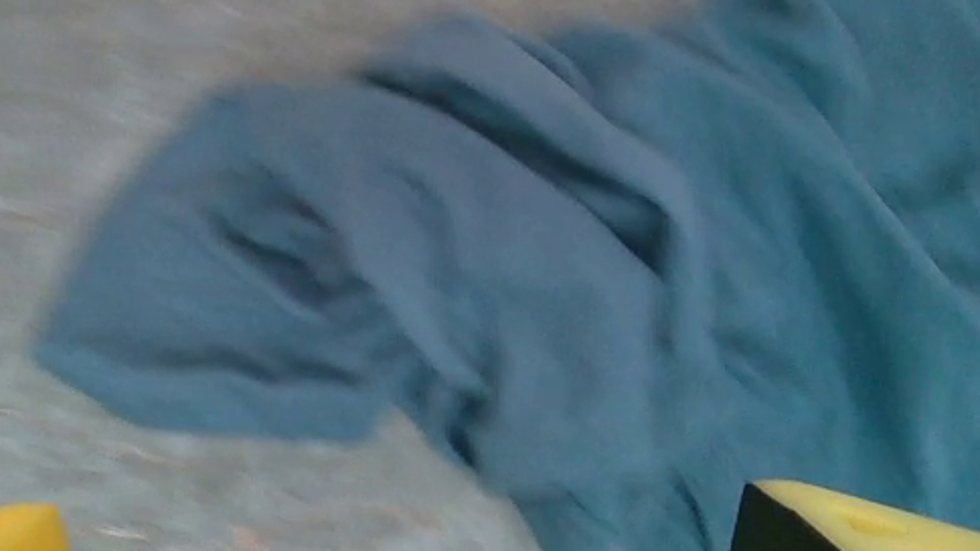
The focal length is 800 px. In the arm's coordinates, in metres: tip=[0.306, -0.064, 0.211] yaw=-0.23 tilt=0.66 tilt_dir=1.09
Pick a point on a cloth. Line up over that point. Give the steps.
Cloth: at (652, 268)
Going straight down, the gripper lands at: (305, 425)
Offset right in the image: about 0.110 m
Offset up in the image: about 0.049 m
Image right, in the arm's axes = (cos(yaw), sin(yaw)) = (cos(-0.23), sin(-0.23)) = (0.974, -0.228)
Image up, in the arm's axes = (-sin(yaw), cos(yaw)) = (0.228, 0.974)
Move = offset right * image right + offset up * image up = 0.110 * (0.974, -0.228) + 0.049 * (0.228, 0.974) = (0.118, 0.023) m
Target = tip + move = (0.306, -0.064) + (0.118, 0.023) = (0.424, -0.041) m
Length of the move = sqrt(0.118^2 + 0.023^2) = 0.120 m
Lined up already (within 0.02 m)? 0.120 >= 0.02, so no
